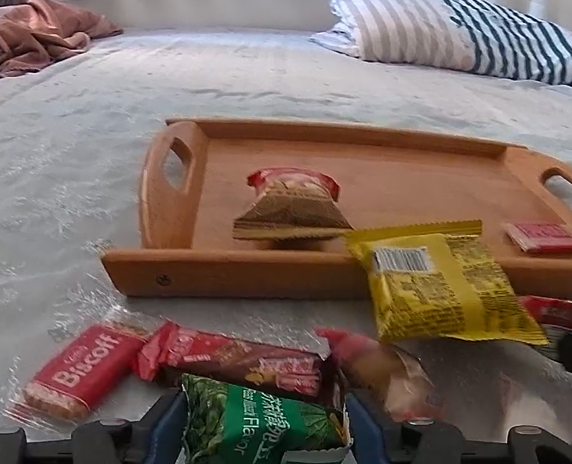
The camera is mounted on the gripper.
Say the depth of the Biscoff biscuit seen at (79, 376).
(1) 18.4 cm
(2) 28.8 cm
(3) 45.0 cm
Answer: (1) 18.4 cm
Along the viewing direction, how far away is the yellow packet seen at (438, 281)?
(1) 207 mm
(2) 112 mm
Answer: (1) 207 mm
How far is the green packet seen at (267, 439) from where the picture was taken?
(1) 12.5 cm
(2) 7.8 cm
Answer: (1) 12.5 cm
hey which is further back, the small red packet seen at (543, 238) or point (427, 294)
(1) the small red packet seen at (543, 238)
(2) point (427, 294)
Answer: (1) the small red packet seen at (543, 238)
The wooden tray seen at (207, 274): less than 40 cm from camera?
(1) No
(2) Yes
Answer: (2) Yes
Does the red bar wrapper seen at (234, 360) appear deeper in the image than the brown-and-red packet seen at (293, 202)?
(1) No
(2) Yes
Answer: (1) No
